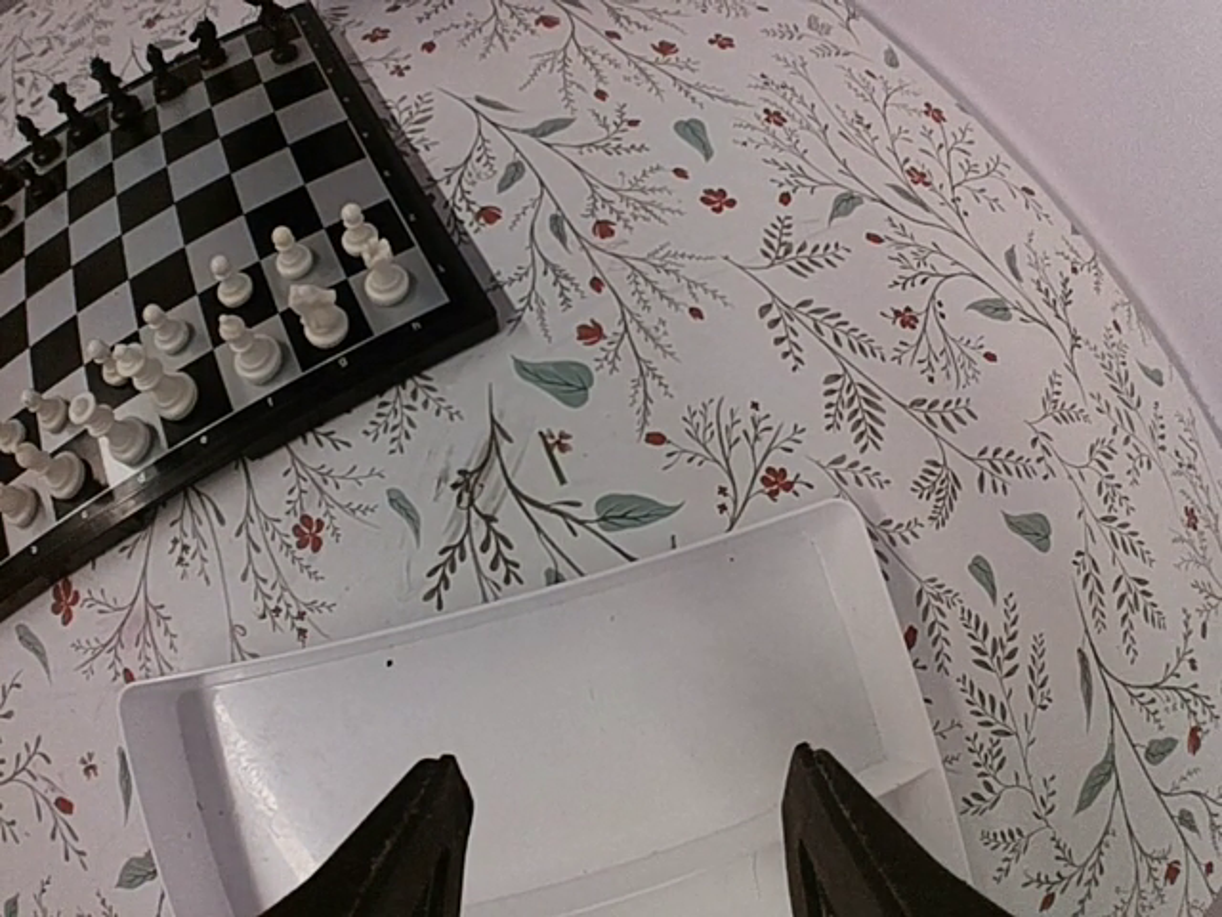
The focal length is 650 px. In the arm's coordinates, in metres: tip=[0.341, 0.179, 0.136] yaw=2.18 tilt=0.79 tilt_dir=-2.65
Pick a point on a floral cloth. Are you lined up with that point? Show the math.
Floral cloth: at (791, 287)
Going straight down, the gripper lands at: (577, 728)
Gap right in the image: about 0.098 m
Gap up in the image: about 0.184 m
Image right, in the arm's axes = (cos(yaw), sin(yaw)) = (cos(2.18), sin(2.18)) = (-0.572, 0.820)
Image up, in the arm's axes = (-sin(yaw), cos(yaw)) = (-0.820, -0.572)
Move = gap right * image right + gap up * image up = 0.098 * (-0.572, 0.820) + 0.184 * (-0.820, -0.572) = (-0.207, -0.025) m
New position = tip + move = (0.341, 0.179) + (-0.207, -0.025) = (0.134, 0.154) m
Distance to move = sqrt((-0.207)^2 + (-0.025)^2) = 0.209 m
Lined up (within 0.02 m)? 0.209 >= 0.02, so no
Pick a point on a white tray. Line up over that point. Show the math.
White tray: at (621, 711)
Going straight down, the gripper lands at: (577, 728)
Gap right in the image: about 0.015 m
Gap up in the image: about 0.006 m
Image right, in the arm's axes = (cos(yaw), sin(yaw)) = (cos(2.18), sin(2.18)) = (-0.572, 0.820)
Image up, in the arm's axes = (-sin(yaw), cos(yaw)) = (-0.820, -0.572)
Move = gap right * image right + gap up * image up = 0.015 * (-0.572, 0.820) + 0.006 * (-0.820, -0.572) = (-0.013, 0.009) m
New position = tip + move = (0.341, 0.179) + (-0.013, 0.009) = (0.328, 0.188) m
Distance to move = sqrt((-0.013)^2 + 0.009^2) = 0.016 m
Lined up to begin with (within 0.02 m)? 0.016 < 0.02, so yes
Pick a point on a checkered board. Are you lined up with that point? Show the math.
Checkered board: at (270, 144)
Going straight down, the gripper lands at: (577, 728)
Gap right in the image: about -0.155 m
Gap up in the image: about 0.253 m
Image right, in the arm's axes = (cos(yaw), sin(yaw)) = (cos(2.18), sin(2.18)) = (-0.572, 0.820)
Image up, in the arm's axes = (-sin(yaw), cos(yaw)) = (-0.820, -0.572)
Move = gap right * image right + gap up * image up = -0.155 * (-0.572, 0.820) + 0.253 * (-0.820, -0.572) = (-0.119, -0.272) m
New position = tip + move = (0.341, 0.179) + (-0.119, -0.272) = (0.222, -0.093) m
Distance to move = sqrt((-0.119)^2 + (-0.272)^2) = 0.297 m
Lined up (within 0.02 m)? 0.297 >= 0.02, so no
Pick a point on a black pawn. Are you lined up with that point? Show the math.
Black pawn: at (167, 85)
Going straight down, the gripper lands at: (577, 728)
Gap right in the image: about -0.242 m
Gap up in the image: about 0.313 m
Image right, in the arm's axes = (cos(yaw), sin(yaw)) = (cos(2.18), sin(2.18)) = (-0.572, 0.820)
Image up, in the arm's axes = (-sin(yaw), cos(yaw)) = (-0.820, -0.572)
Move = gap right * image right + gap up * image up = -0.242 * (-0.572, 0.820) + 0.313 * (-0.820, -0.572) = (-0.118, -0.377) m
New position = tip + move = (0.341, 0.179) + (-0.118, -0.377) = (0.223, -0.198) m
Distance to move = sqrt((-0.118)^2 + (-0.377)^2) = 0.395 m
Lined up (within 0.02 m)? 0.395 >= 0.02, so no
